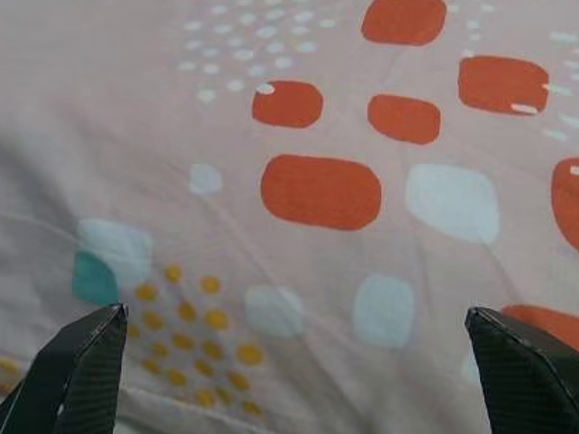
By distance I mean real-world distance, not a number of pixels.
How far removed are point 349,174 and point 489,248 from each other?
0.046m

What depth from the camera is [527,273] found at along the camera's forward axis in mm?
166

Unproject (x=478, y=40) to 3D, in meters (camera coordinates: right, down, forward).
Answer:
(0.064, -0.060, 0.206)

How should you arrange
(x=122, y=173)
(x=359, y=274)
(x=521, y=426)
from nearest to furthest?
(x=521, y=426)
(x=359, y=274)
(x=122, y=173)

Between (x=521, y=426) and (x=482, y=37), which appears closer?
(x=521, y=426)

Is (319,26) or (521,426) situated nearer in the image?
(521,426)

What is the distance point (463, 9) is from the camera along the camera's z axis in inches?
8.54

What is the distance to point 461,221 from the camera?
6.80 inches

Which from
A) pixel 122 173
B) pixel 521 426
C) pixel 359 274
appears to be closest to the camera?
pixel 521 426

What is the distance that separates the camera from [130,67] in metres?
0.221

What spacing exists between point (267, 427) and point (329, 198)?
0.258 ft

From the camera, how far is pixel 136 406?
210 millimetres

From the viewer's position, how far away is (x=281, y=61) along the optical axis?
0.209 metres

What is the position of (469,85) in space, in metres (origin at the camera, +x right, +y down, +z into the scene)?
(0.058, -0.042, 0.194)

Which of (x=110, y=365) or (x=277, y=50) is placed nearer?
(x=110, y=365)

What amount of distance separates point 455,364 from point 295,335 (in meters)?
0.047

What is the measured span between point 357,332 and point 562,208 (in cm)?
6.8

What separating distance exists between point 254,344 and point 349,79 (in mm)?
94

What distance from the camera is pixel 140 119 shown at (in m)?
0.207

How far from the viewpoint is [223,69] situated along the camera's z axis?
0.211 m

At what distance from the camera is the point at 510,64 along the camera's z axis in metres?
0.198

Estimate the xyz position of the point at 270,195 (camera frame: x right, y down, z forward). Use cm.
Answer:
(-0.6, -0.6, 18.3)

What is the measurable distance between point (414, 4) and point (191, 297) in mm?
134
